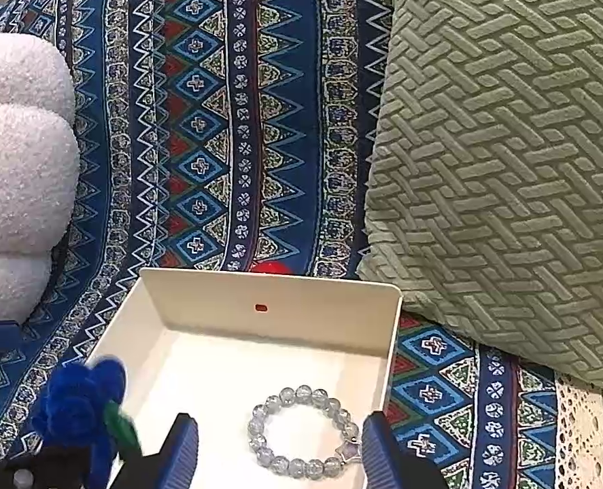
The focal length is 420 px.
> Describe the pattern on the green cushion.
A raised, woven basket-like pattern.
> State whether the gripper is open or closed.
Open.
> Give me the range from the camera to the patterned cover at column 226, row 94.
320 millimeters
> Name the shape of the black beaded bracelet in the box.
It's round, but the beads are clear grey, not black.
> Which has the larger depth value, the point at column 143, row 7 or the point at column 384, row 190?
The point at column 143, row 7
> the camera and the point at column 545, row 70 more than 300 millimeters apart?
No
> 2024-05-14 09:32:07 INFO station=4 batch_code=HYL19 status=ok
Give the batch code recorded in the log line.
The batch code is HYL19.
